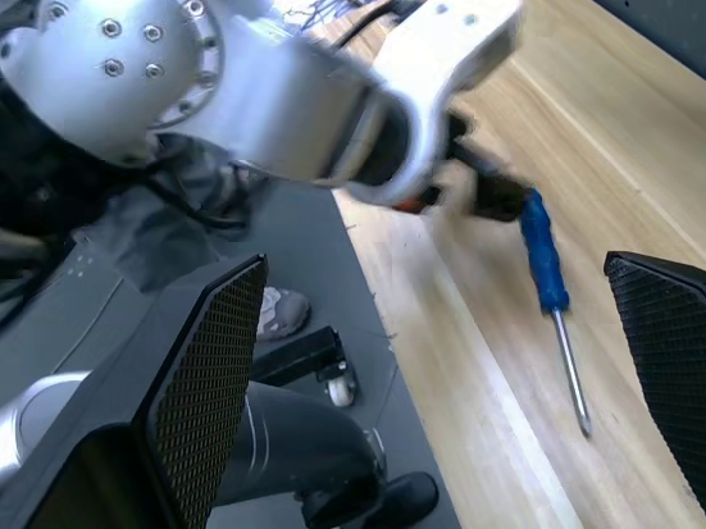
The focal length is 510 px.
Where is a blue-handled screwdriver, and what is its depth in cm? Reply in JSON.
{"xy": [536, 224], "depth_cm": 30.9}
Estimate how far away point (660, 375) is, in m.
0.085
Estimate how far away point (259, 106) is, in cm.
18.5
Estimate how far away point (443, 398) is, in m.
0.272
